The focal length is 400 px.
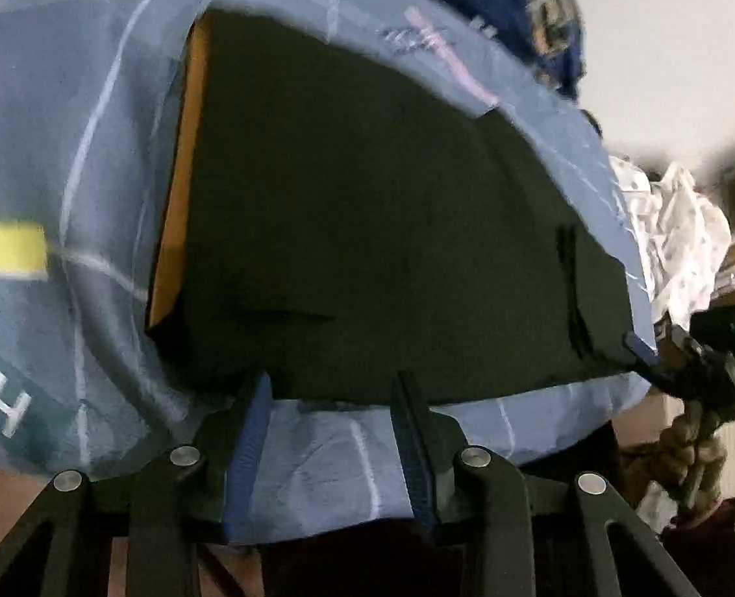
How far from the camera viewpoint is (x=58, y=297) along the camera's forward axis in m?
0.101

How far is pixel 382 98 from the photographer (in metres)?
0.187

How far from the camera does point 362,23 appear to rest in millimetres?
265

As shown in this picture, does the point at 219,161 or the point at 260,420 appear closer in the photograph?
the point at 260,420

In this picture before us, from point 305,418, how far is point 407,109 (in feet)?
0.545

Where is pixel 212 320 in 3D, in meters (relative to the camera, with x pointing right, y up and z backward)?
(-0.050, -0.007, -0.122)

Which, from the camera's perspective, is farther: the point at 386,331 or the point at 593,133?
the point at 593,133

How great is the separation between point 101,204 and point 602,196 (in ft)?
2.410

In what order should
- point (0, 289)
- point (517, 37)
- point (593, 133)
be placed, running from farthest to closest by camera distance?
point (593, 133) → point (517, 37) → point (0, 289)

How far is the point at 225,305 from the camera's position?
0.125m

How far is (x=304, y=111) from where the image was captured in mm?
150

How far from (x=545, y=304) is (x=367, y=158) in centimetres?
20.1

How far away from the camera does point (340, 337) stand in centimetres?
15.5

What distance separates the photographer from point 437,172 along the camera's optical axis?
0.699 feet

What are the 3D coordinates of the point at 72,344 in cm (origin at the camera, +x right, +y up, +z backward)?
(-9.4, -1.6, -10.2)

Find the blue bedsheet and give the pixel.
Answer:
(2, 110)

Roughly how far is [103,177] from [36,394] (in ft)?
0.250

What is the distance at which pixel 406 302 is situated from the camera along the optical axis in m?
0.183
